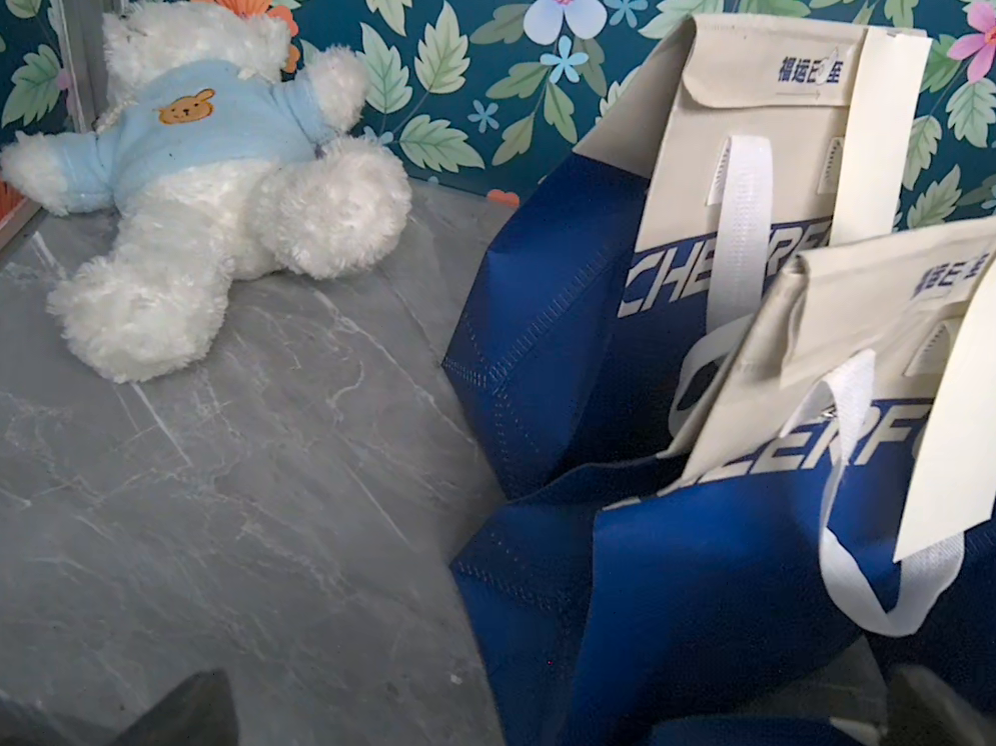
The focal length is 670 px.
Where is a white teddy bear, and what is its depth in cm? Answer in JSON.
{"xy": [245, 190], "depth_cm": 41.0}
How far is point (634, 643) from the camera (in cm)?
25.8
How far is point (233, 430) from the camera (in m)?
0.385
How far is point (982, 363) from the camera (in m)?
0.245
